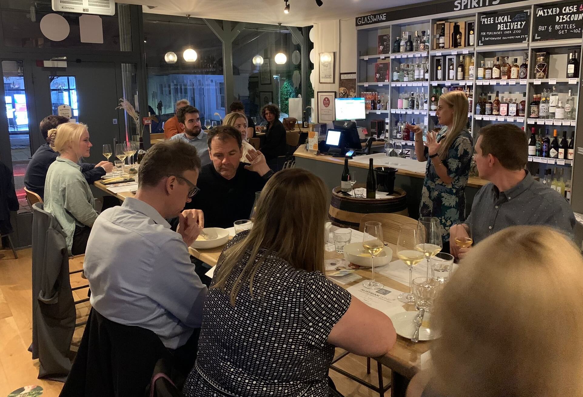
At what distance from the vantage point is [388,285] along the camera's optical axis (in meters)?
1.99

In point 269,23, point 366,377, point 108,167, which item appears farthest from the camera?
point 269,23

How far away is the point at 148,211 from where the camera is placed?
1.92m

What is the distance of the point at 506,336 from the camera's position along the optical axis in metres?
0.77

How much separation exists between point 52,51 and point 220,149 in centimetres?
403

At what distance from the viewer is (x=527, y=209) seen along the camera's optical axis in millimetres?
2361

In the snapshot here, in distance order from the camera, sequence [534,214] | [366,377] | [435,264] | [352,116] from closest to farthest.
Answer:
1. [435,264]
2. [534,214]
3. [366,377]
4. [352,116]

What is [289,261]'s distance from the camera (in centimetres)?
147

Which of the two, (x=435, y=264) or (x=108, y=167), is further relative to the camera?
(x=108, y=167)

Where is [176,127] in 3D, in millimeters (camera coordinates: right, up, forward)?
(-1730, 1070, 7074)

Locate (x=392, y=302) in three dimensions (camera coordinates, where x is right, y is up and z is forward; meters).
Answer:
(0.39, -0.40, 1.81)

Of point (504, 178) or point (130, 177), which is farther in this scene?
point (130, 177)

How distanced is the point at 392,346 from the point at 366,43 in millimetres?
7545

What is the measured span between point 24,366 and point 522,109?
5.80 metres

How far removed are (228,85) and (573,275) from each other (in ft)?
31.6

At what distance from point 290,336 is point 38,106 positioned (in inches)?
230

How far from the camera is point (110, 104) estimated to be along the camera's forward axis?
6.61 metres

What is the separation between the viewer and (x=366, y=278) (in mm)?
2066

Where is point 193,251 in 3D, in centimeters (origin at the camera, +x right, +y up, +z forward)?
(-52, -28, 252)

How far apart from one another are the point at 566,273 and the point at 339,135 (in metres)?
4.96

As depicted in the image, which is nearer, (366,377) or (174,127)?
(366,377)

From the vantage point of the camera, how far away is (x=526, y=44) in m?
5.60

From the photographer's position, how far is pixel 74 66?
6199 millimetres
